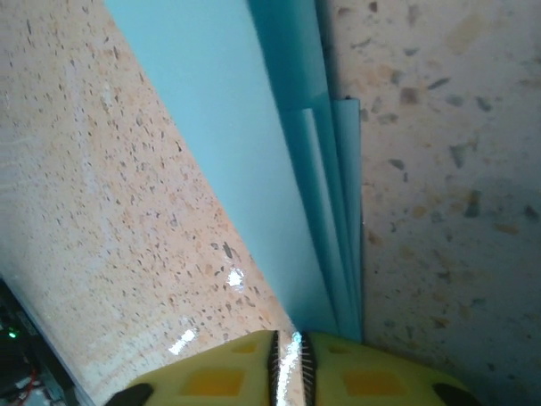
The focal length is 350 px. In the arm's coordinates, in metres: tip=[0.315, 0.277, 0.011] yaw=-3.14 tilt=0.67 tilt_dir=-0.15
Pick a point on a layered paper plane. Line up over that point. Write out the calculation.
Layered paper plane: at (241, 133)
Spot straight below the gripper: (301, 339)
Offset right in the image ≈ -0.007 m
Offset up in the image ≈ 0.056 m
Image right, in the arm's axes = (cos(yaw), sin(yaw)) = (cos(-3.14), sin(-3.14)) = (-1.000, -0.002)
Image up, in the arm's axes = (-sin(yaw), cos(yaw)) = (0.002, -1.000)
Move = offset right * image right + offset up * image up = -0.007 * (-1.000, -0.002) + 0.056 * (0.002, -1.000) = (0.007, -0.056) m
New position = tip + move = (0.315, 0.277) + (0.007, -0.056) = (0.322, 0.221) m
Distance to move = sqrt(0.007^2 + (-0.056)^2) = 0.056 m
Lined up before moving (within 0.02 m)? 0.056 >= 0.02, so no
